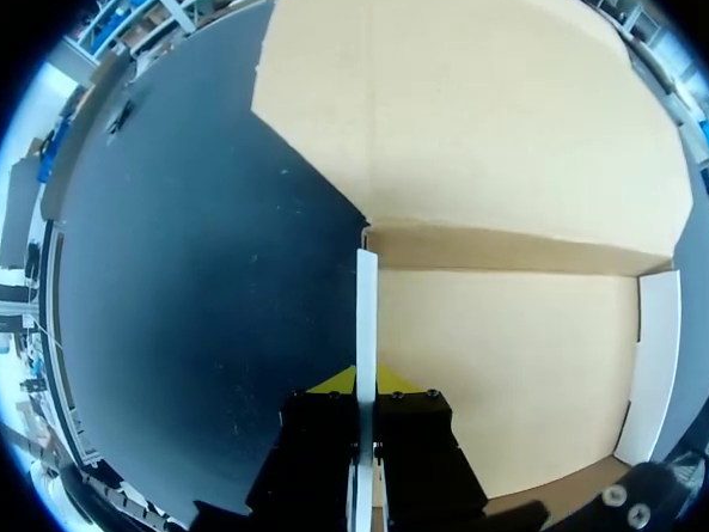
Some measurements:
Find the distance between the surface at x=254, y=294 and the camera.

I'd say 4.9 in.

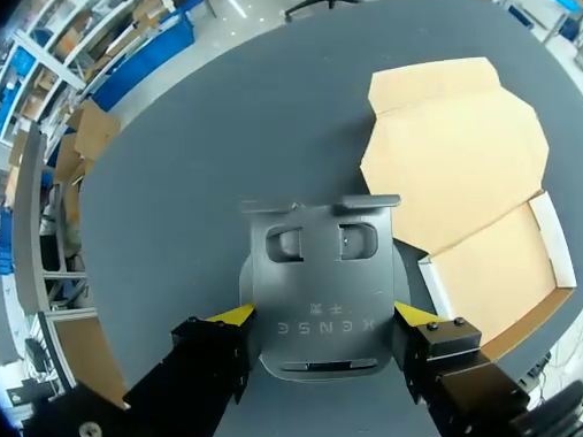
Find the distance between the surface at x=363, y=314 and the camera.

I'd say 3.8 in.

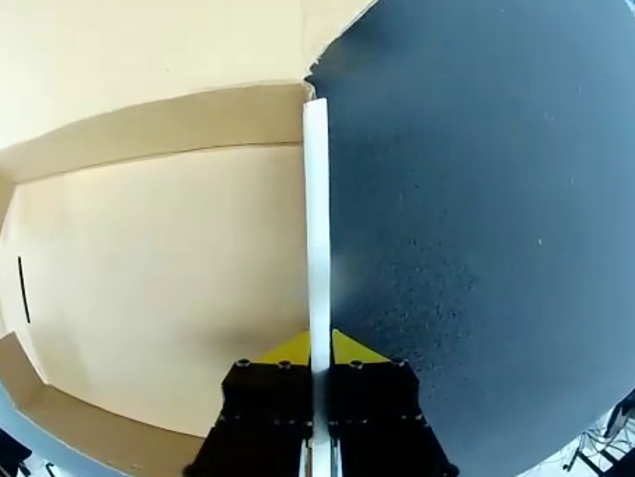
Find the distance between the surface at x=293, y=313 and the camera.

I'd say 4.7 in.

